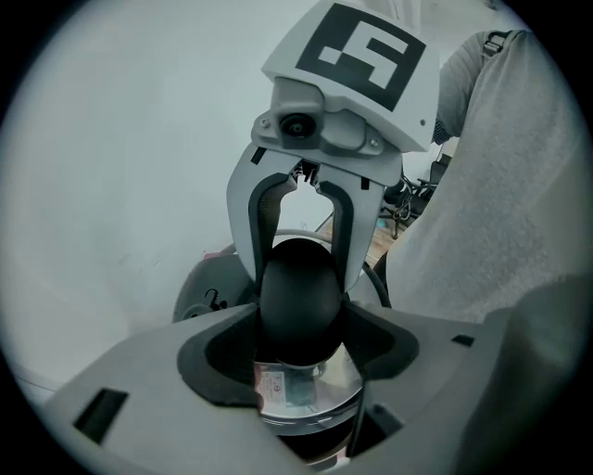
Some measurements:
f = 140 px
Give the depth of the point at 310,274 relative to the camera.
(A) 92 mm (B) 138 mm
(A)
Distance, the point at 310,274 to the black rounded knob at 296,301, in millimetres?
21 mm
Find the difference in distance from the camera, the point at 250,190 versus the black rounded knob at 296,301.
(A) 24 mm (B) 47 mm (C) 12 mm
(A)
